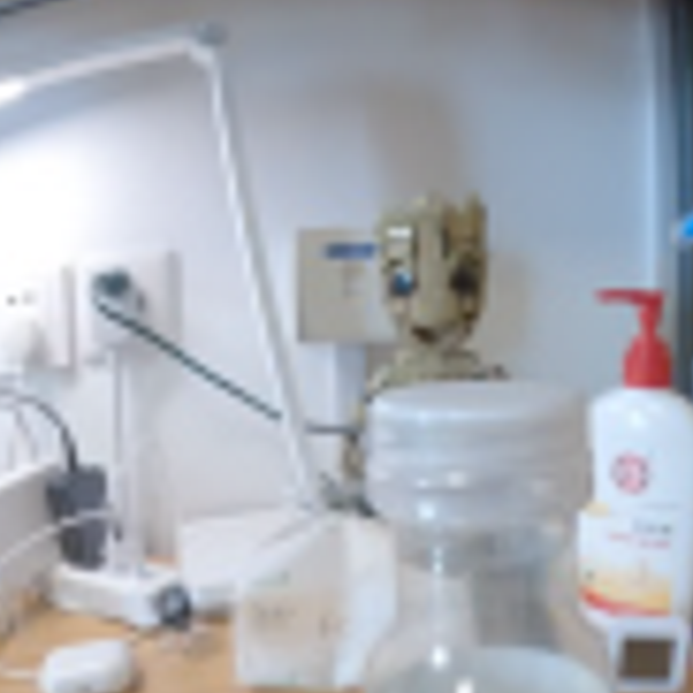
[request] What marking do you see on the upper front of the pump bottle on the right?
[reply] A round red logo
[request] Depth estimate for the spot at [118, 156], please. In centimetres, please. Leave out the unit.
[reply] 51.5
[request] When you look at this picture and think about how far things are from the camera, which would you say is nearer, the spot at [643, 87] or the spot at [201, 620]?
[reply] spot at [201, 620]
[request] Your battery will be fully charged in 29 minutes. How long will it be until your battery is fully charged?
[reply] 29 minutes
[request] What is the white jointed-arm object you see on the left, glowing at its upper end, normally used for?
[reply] Lighting up the desk
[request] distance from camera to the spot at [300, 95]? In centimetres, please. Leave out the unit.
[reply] 52.5
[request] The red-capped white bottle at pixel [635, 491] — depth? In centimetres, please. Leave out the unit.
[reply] 31.3
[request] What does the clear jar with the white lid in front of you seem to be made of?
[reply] Clear plastic
